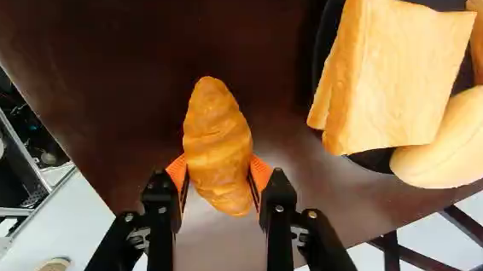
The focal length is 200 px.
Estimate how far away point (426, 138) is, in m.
0.173
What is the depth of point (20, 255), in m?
1.231
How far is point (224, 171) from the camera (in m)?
0.164
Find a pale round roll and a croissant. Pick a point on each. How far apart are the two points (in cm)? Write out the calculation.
Pale round roll: pixel (447, 163), depth ≈ 17.9 cm
Croissant: pixel (218, 145), depth ≈ 16.2 cm
Offset in the image plane ≈ 21.0 cm
Depth offset = 17.9 − 16.2 = 1.7 cm
Distance = √(offset in the image plane² + depth offset²) = √(21.0² + 1.7²) = 21.1 cm
